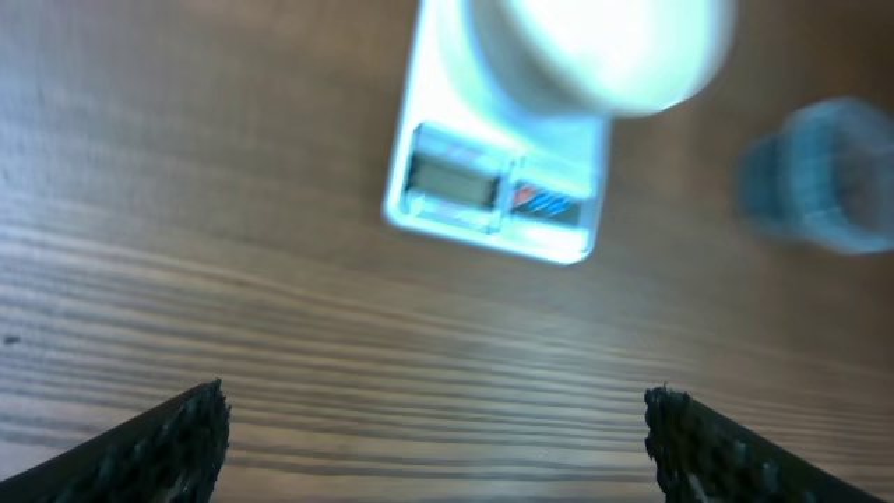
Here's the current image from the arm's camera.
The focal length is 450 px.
(1) Is the scale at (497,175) less than 9.3cm from the gripper's fingertips? Yes or no?
Solution: no
